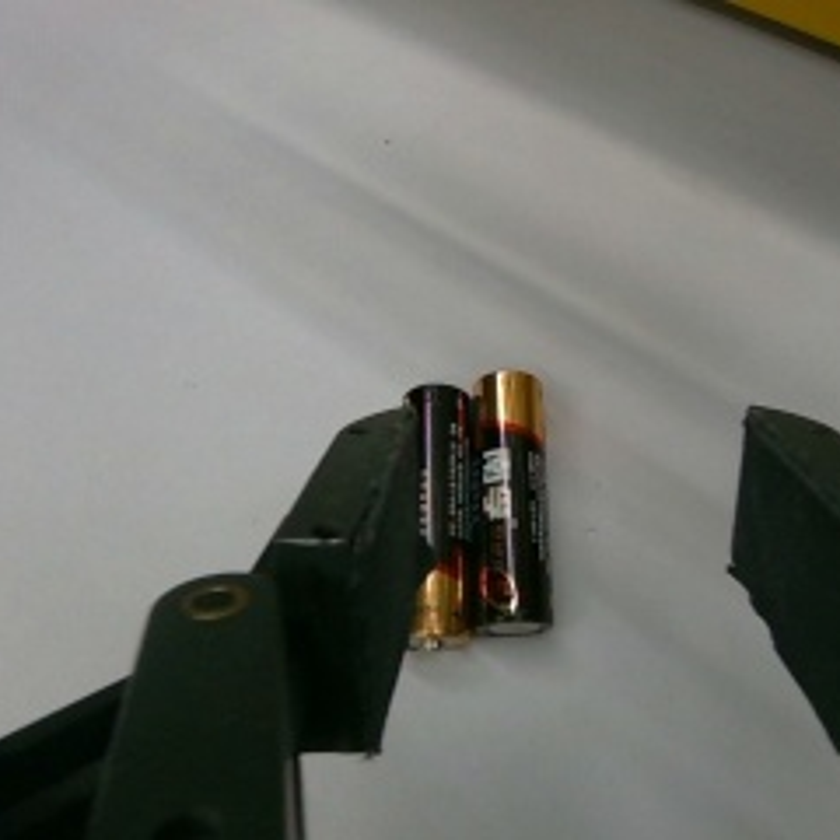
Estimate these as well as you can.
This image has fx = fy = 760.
**Please work out how wide the battery seen at column 512, row 596 is.**
0.012 m.

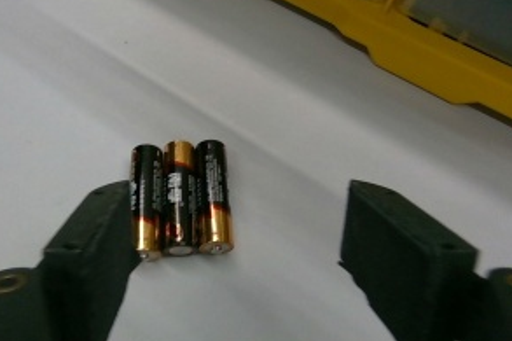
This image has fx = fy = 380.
**Please work out how wide the black-and-gold battery seen at column 179, row 200 is.**
0.012 m.

